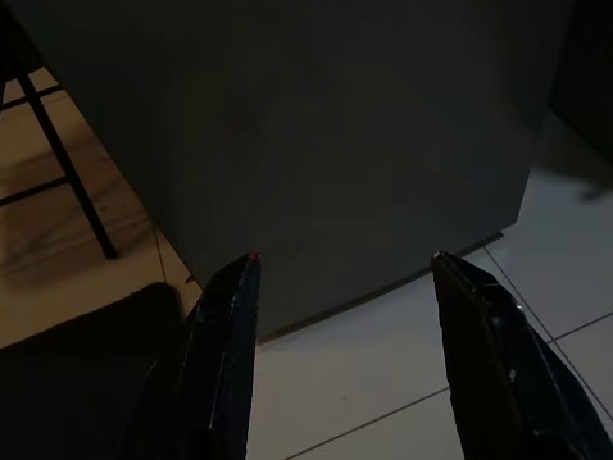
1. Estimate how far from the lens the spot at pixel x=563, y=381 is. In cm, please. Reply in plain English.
The spot at pixel x=563, y=381 sits 7.4 cm from the camera.
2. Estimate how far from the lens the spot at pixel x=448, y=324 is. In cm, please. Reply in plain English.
The spot at pixel x=448, y=324 sits 10.9 cm from the camera.
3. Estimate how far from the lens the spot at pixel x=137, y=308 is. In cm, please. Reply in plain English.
The spot at pixel x=137, y=308 sits 84.9 cm from the camera.
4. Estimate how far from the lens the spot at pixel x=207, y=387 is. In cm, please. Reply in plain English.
The spot at pixel x=207, y=387 sits 7.3 cm from the camera.
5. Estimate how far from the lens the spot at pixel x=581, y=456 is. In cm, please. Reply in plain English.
The spot at pixel x=581, y=456 sits 6.5 cm from the camera.
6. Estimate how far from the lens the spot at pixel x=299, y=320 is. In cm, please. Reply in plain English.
The spot at pixel x=299, y=320 sits 78.3 cm from the camera.
